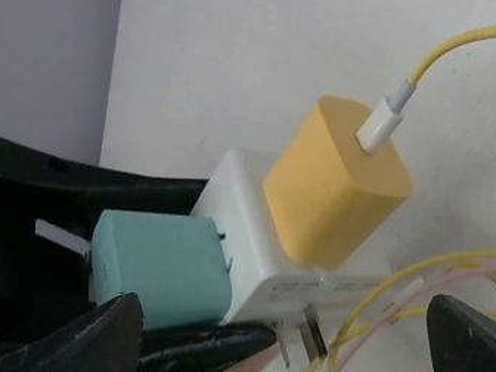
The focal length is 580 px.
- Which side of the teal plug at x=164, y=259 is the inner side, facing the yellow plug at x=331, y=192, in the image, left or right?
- right
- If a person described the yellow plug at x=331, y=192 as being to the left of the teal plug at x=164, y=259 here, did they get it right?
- no
